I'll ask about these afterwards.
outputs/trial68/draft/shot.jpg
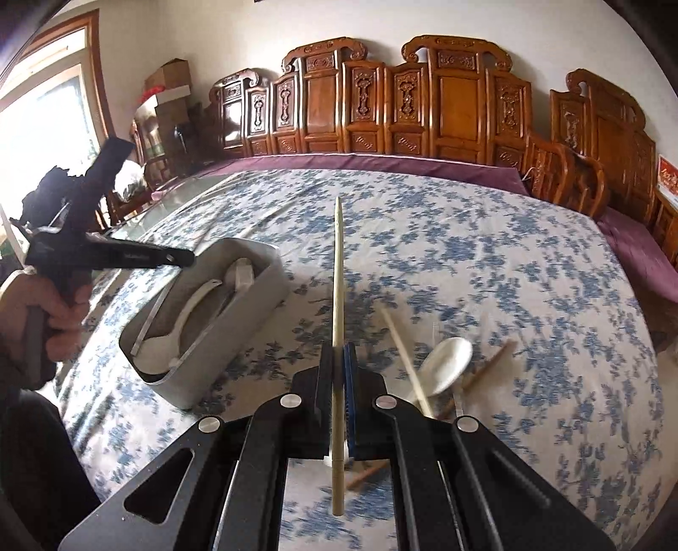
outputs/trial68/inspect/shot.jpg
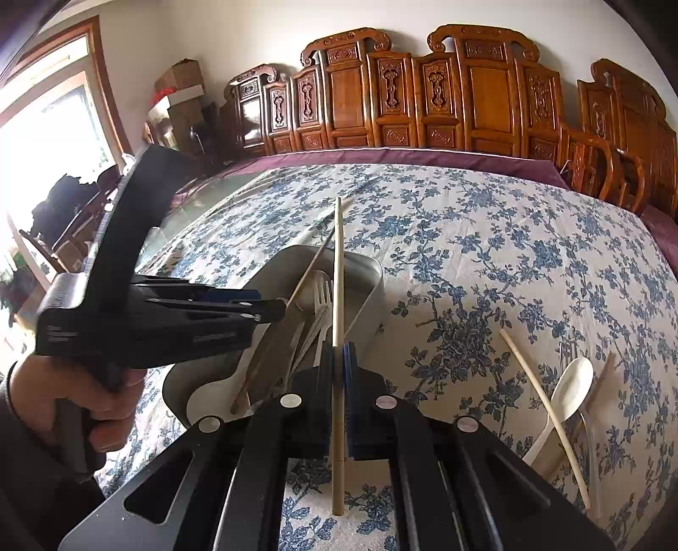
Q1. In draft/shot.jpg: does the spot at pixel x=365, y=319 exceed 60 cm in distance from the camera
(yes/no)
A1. No

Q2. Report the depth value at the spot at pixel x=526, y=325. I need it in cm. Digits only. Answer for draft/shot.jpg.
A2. 23.3

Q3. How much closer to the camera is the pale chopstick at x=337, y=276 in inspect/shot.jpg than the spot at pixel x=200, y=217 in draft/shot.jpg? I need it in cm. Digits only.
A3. 39.5

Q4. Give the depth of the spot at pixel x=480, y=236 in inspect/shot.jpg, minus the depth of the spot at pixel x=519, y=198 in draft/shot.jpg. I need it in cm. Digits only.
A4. -14.1

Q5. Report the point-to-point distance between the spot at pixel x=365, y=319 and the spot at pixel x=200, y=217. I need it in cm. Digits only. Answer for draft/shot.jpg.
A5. 49.6

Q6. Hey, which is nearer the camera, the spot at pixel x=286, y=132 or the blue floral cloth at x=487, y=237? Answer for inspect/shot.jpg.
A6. blue floral cloth at x=487, y=237

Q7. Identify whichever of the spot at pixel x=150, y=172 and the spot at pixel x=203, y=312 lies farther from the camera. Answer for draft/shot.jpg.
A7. spot at pixel x=150, y=172

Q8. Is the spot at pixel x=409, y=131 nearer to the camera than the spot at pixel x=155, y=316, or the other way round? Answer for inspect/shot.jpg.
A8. spot at pixel x=155, y=316

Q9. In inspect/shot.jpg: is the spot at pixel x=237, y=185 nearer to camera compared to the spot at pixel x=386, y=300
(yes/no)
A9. No

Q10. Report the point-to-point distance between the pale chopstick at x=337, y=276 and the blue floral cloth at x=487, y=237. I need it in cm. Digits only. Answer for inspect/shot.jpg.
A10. 26.7

